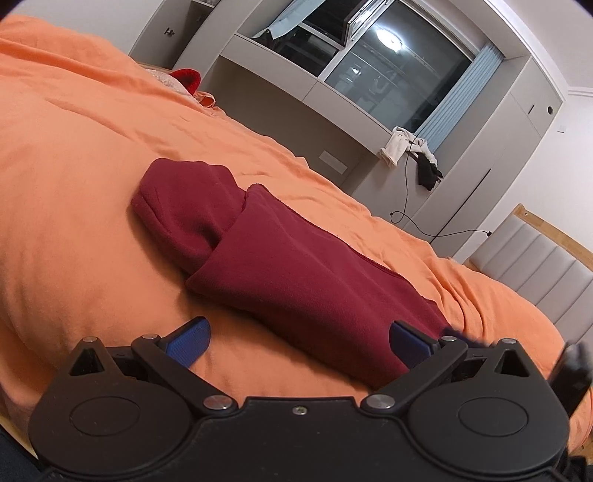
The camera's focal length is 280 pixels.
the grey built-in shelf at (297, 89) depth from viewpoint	1.57 m
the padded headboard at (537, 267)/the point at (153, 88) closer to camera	the point at (153, 88)
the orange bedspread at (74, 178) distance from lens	0.13 m
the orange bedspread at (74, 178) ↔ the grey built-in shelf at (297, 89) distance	1.79 m
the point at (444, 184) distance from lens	1.80 m
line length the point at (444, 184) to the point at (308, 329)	2.03 m
